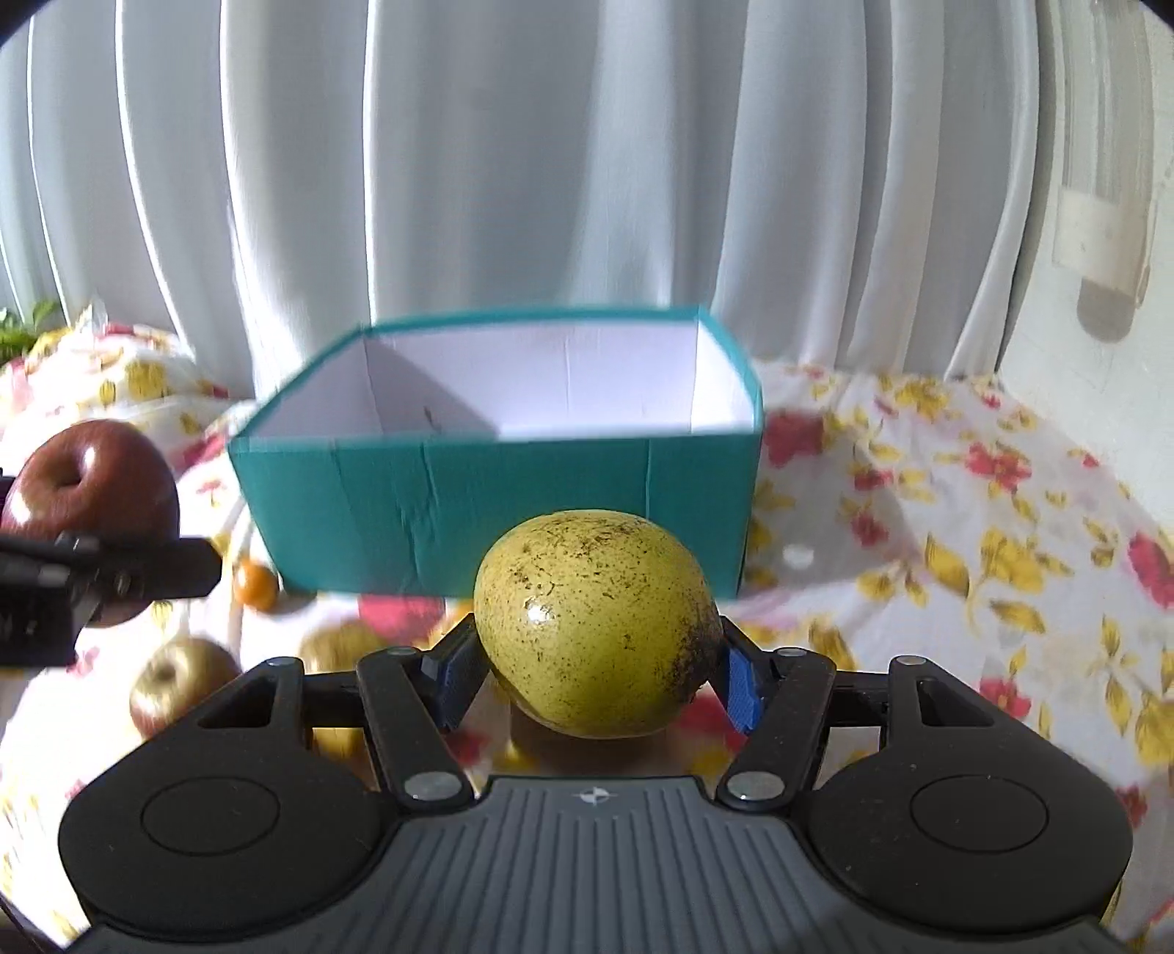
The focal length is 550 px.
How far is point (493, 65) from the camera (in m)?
0.368
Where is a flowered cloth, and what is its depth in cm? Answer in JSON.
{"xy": [954, 529], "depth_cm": 33.4}
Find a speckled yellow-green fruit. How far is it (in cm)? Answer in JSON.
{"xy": [596, 624], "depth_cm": 10.6}
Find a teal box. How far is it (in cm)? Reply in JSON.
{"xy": [500, 485], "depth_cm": 24.8}
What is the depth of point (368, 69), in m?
0.338
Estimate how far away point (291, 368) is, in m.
0.529
